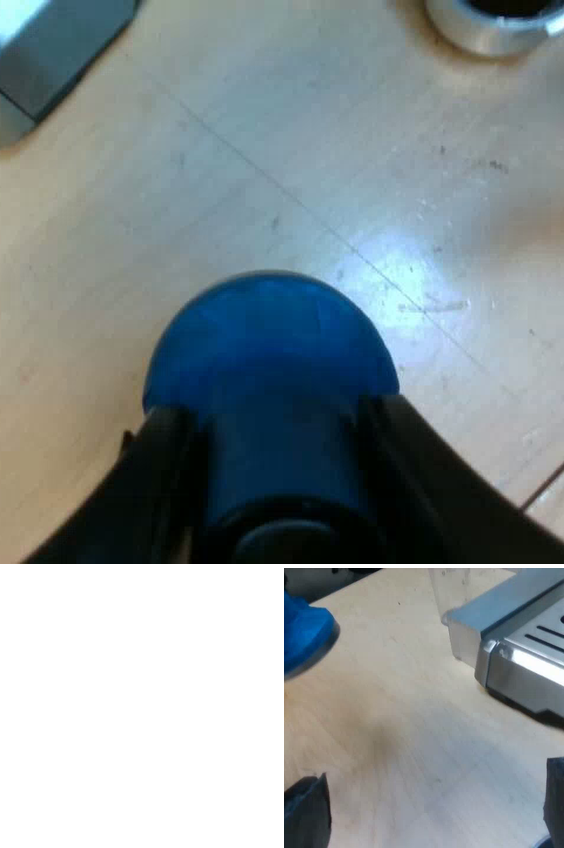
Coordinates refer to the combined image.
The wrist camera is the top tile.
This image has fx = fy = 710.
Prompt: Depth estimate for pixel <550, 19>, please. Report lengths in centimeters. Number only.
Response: 25.5

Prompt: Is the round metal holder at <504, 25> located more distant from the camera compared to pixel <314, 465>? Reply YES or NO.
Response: YES

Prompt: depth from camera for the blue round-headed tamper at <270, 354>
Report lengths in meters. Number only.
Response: 0.125

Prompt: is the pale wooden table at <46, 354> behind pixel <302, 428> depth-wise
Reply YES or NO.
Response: YES

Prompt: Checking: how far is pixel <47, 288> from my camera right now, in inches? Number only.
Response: 11.2

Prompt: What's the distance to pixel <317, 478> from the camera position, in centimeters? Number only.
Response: 8.9

